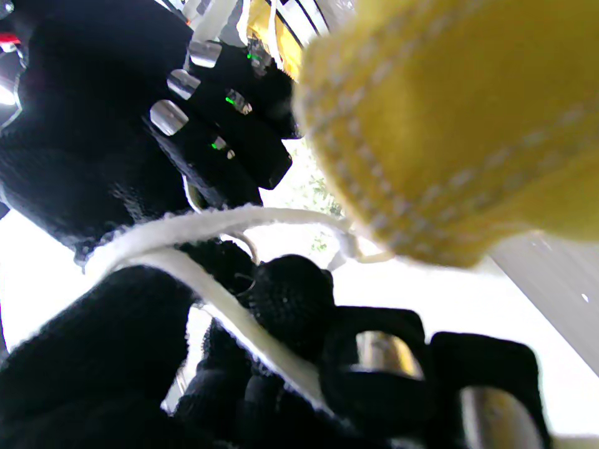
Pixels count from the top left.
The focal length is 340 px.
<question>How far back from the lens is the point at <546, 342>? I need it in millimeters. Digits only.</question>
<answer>388</answer>
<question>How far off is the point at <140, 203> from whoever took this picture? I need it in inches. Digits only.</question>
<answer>5.1</answer>
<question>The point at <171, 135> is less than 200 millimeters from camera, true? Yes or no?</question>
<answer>yes</answer>
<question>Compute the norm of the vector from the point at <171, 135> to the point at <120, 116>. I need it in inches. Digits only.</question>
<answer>1.1</answer>
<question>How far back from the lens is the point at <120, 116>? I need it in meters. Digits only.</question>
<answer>0.124</answer>
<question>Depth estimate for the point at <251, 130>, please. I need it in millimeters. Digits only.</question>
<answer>123</answer>
